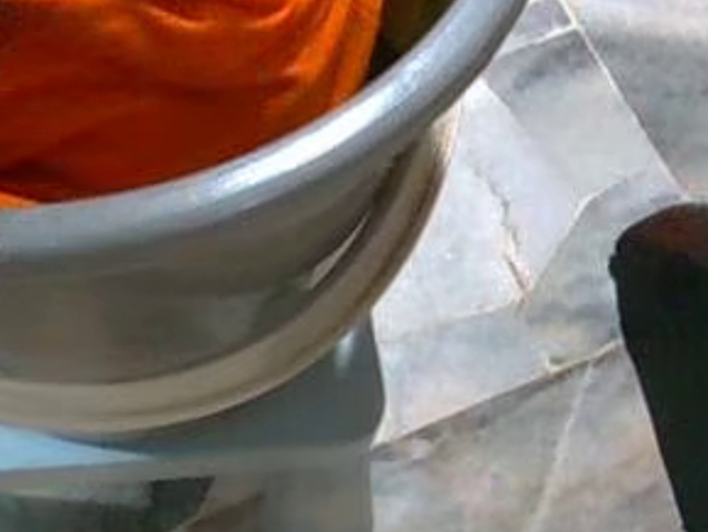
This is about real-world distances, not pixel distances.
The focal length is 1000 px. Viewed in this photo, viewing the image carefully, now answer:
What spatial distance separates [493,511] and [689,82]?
0.470 meters

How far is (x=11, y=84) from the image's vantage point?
0.256 metres

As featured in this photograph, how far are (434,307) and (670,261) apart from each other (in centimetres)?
76.4

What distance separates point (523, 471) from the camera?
809 millimetres

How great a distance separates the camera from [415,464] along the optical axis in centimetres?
80.1

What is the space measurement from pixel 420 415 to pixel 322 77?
0.570 m

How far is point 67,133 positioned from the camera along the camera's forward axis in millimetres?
271

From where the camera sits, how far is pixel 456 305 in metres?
0.862

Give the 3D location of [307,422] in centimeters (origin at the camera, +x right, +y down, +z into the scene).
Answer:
(-2.6, 8.2, 52.1)

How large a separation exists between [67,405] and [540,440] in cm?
58.3

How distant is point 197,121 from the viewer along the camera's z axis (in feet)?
0.907

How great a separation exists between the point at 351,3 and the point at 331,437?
0.970ft

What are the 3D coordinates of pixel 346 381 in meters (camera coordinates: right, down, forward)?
(-0.005, 0.061, 0.531)

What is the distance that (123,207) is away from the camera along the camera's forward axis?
0.225m

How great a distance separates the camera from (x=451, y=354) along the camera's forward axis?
844 millimetres

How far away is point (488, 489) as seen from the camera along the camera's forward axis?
0.800 meters

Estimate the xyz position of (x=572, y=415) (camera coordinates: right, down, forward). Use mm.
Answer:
(173, 121, 835)

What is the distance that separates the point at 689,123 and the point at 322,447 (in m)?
0.598
